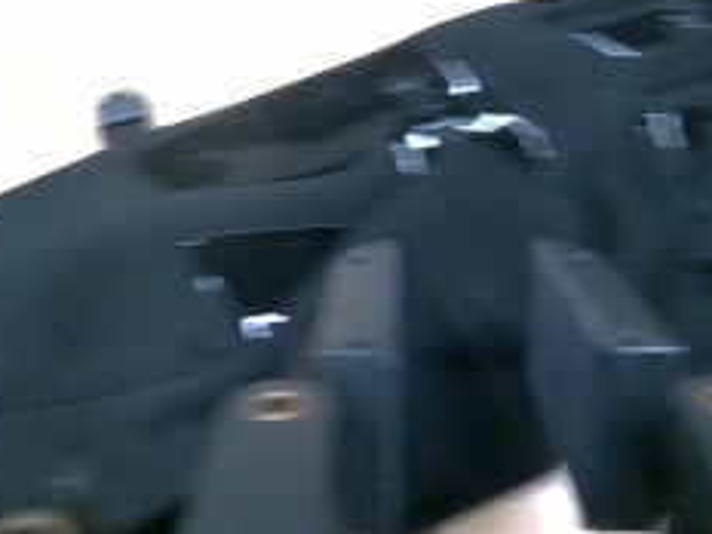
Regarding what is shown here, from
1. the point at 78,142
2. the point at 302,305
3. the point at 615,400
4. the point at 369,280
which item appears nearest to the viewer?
the point at 615,400

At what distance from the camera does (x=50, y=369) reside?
112mm

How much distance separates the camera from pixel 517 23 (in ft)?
0.484

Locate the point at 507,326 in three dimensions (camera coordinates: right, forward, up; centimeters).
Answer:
(2.6, 11.1, -1.0)

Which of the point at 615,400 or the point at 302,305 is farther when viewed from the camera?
the point at 302,305

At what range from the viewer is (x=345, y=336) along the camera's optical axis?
77 mm

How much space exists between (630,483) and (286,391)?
3.8cm

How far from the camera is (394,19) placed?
16.9 centimetres

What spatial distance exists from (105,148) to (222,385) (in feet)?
0.210

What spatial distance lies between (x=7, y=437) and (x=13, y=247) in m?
0.036

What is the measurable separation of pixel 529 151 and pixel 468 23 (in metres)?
0.039

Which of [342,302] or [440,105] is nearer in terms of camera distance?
[342,302]

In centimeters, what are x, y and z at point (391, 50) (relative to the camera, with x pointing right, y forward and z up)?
(0.8, 14.6, 4.8)

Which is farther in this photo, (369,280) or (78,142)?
(78,142)

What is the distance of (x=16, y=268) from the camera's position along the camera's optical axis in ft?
0.396

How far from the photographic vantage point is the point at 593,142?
0.128 m

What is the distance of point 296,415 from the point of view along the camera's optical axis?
0.220 ft

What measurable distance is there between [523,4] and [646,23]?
0.028 metres

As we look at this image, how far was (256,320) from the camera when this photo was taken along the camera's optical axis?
11.5 cm

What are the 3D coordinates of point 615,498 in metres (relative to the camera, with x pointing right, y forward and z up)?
(0.028, 0.071, -0.025)

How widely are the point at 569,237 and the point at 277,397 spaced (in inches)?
2.83

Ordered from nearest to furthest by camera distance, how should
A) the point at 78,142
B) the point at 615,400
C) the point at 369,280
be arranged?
the point at 615,400 → the point at 369,280 → the point at 78,142

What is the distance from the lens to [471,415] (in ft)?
0.339
